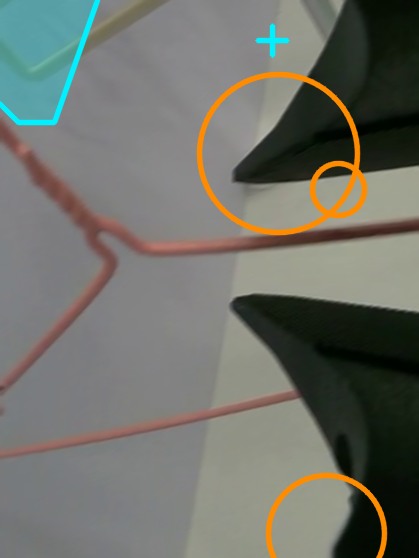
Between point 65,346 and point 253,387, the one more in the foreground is point 65,346.
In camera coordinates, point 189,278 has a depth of 612 mm.
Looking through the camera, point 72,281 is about 467 mm away.
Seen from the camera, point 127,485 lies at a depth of 503 mm.
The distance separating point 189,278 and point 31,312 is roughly 222 mm.
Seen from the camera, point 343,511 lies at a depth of 501 mm.
